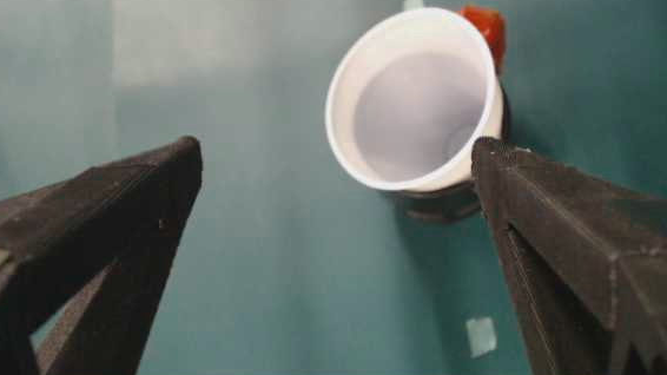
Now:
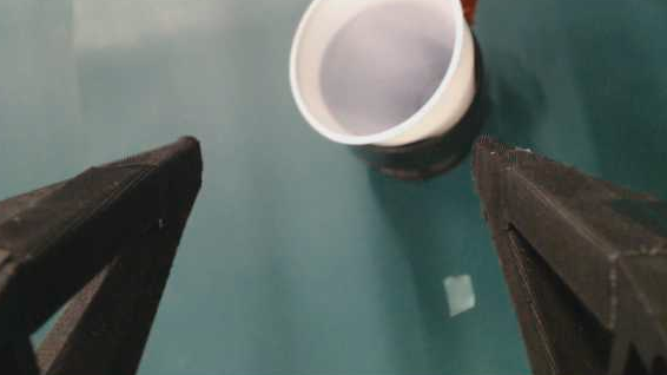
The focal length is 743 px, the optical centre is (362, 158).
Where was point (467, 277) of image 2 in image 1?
[489, 320]
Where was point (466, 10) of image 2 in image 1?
[495, 62]
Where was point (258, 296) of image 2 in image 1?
[284, 332]
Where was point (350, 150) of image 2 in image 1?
[380, 195]
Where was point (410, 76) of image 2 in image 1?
[439, 123]
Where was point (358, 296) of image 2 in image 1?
[382, 335]
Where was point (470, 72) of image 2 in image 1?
[499, 120]
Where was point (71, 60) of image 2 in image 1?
[108, 95]
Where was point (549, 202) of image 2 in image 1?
on the gripper
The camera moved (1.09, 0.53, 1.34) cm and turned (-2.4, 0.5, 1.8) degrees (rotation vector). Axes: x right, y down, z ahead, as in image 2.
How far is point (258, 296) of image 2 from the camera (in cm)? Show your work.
Match in image 1: (284, 332)
Lens distortion: small
Corrected for the turn = (284, 332) rotated by (2.4, -0.5, -1.8) degrees = (283, 302)
Shift in x = 283 - 258 = 25 px
Pixels from centre = 283 - 362 = -79 px
Depth = (focal length * move right - pixels from centre * move ahead) / shift = (743 * 1.09 - (-79) * 1.34) / 25 = (809.87 - (-105.86)) / 25 = 915.73 / 25 = 36.6 cm
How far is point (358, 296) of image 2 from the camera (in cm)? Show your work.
Match in image 1: (382, 335)
Lens distortion: small
Corrected for the turn = (382, 335) rotated by (2.4, -0.5, -1.8) degrees = (380, 302)
Shift in x = 380 - 358 = 22 px
Pixels from centre = 380 - 362 = 18 px
Depth = (focal length * move right - pixels from centre * move ahead) / shift = (743 * 1.09 - 18 * 1.34) / 22 = (809.87 - 24.12) / 22 = 785.75 / 22 = 35.7 cm
